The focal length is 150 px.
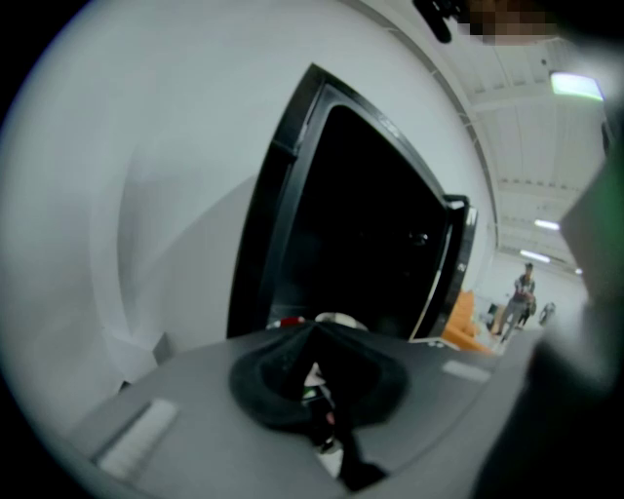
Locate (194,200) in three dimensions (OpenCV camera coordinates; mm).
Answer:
(-344, -143, 347)

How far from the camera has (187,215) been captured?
0.347m

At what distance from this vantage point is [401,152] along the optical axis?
148 mm

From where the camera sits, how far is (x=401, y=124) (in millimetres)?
566

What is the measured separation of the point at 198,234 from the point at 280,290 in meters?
0.302

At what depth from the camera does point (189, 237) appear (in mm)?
360

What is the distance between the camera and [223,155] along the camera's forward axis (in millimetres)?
350

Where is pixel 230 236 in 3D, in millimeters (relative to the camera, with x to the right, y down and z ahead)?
(-247, -39, 405)

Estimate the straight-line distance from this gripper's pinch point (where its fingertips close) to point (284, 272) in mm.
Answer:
339

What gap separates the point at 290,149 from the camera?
97 millimetres

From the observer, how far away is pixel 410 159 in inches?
6.22

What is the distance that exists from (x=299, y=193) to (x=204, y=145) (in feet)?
1.494

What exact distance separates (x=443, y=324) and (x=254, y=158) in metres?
0.649

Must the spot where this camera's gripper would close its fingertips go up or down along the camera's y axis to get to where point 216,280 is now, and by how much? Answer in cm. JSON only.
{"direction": "down", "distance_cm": 4.4}

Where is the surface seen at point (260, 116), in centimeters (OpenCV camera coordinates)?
(-16.5, -41.9, 35.4)

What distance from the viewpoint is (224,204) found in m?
0.383

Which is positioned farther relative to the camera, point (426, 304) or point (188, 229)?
point (188, 229)

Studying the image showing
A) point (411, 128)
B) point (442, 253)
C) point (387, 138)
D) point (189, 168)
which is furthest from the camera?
point (411, 128)

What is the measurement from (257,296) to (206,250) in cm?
39.2

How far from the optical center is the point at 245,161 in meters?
0.377

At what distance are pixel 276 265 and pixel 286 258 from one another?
321 millimetres

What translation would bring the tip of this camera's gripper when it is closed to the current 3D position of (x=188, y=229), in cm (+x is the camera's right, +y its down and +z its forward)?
(-37.4, -11.2, 24.5)

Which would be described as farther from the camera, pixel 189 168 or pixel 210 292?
pixel 210 292

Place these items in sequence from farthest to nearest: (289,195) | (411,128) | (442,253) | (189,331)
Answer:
(411,128), (189,331), (442,253), (289,195)

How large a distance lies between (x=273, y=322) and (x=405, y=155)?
1.728ft

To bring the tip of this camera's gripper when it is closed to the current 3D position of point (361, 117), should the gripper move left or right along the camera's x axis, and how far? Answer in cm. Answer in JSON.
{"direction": "right", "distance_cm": 4.1}
